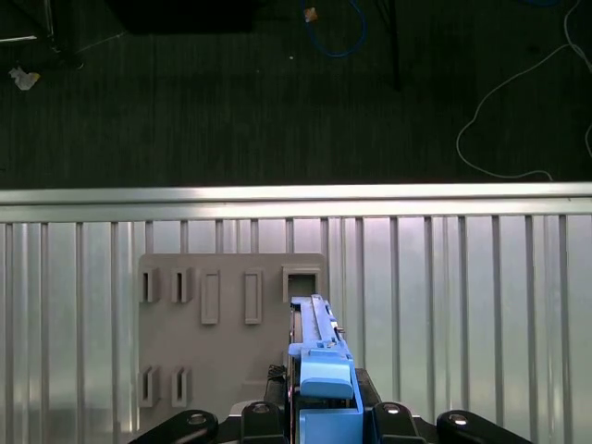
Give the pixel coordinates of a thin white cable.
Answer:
(458, 147)

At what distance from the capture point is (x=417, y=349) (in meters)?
0.419

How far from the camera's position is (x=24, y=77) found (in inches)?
48.08

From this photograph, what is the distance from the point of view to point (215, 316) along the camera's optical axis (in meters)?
0.396

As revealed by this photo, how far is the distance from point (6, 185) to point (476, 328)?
4.755 ft

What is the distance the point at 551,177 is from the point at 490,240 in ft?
3.606

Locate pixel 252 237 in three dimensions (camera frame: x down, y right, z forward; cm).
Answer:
(1.2, -5.0, 41.5)

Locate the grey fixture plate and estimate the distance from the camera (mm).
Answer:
(222,351), 401 mm

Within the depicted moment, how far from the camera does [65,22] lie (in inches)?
48.21

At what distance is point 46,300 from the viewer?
1.340 feet

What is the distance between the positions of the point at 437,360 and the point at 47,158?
1340mm

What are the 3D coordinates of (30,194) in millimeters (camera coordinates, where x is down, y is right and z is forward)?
(-36, -300, 409)

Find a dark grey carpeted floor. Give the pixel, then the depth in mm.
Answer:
[185,103], 1238 mm

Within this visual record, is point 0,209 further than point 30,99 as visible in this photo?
No

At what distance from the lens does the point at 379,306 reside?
41.8 centimetres

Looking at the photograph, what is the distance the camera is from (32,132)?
122.1 cm

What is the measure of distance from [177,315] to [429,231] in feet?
0.987

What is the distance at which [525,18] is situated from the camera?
1280mm

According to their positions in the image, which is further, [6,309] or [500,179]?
[500,179]

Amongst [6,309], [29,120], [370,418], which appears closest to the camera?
[370,418]
